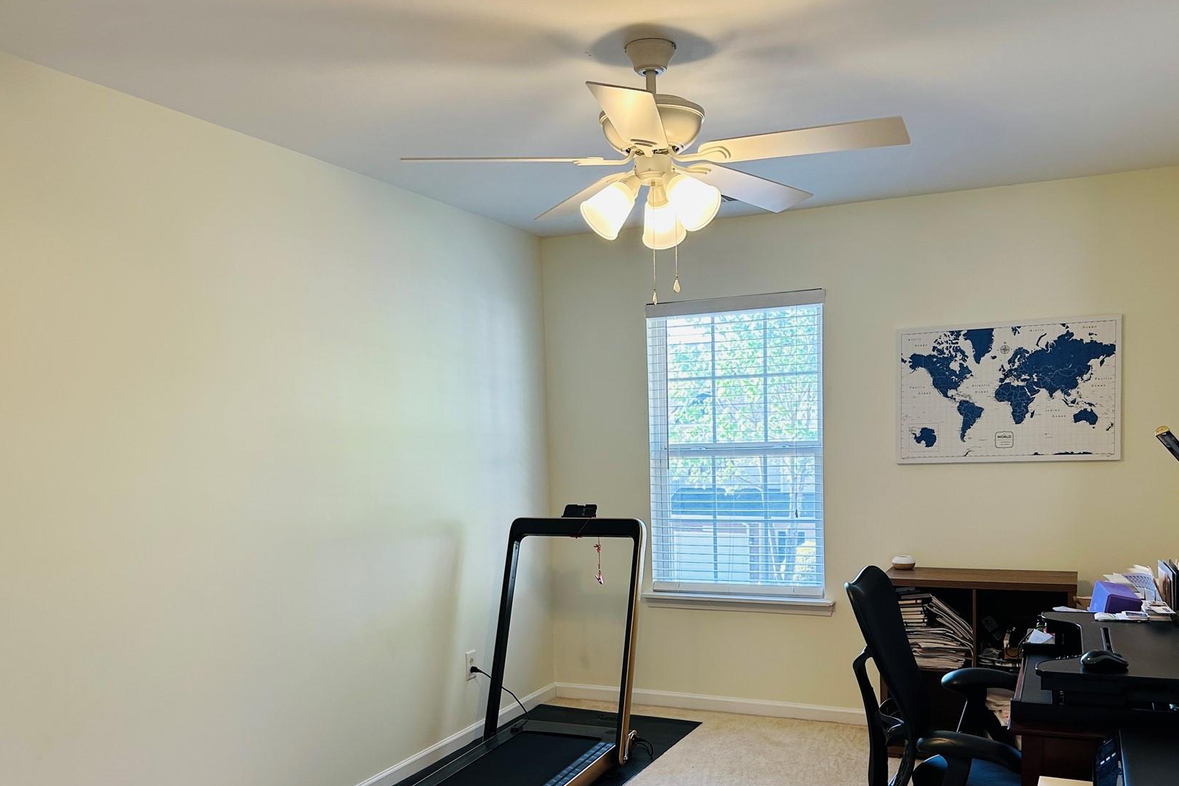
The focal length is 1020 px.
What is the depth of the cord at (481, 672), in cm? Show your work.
Edges: (467, 666), (527, 716)
Physical span ≈ 36.2 cm
Span in the image = √((527 − 467)² + (716 − 666)²) = 78 px
Distance from the camera = focal length × physical span ÷ span in the image = 1020 × 36.2 ÷ 78 = 473.4 cm
